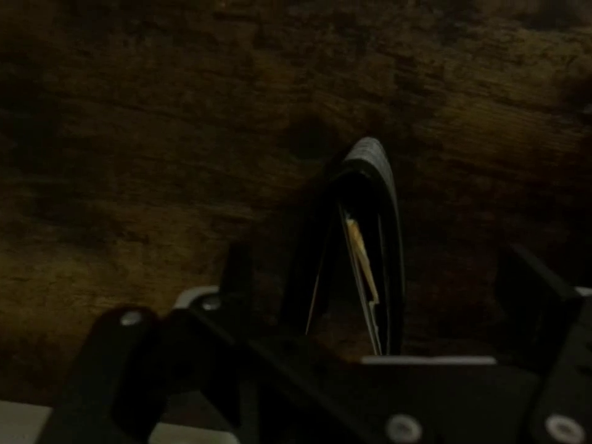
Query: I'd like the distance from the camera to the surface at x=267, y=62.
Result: 25.1 centimeters
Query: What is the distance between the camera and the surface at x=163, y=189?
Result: 27.2 centimeters
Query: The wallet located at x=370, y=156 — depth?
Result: 21.5 centimeters
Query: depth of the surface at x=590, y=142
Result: 26.6 centimeters
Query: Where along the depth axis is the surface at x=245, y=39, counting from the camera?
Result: 24.7 centimeters
